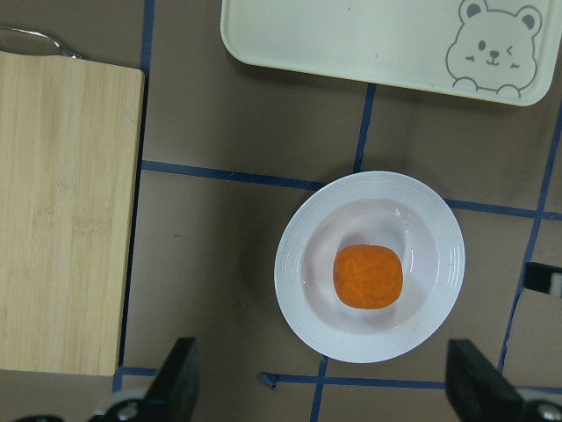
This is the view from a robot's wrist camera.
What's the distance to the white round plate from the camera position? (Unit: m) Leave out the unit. 0.463
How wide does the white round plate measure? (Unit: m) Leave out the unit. 0.223
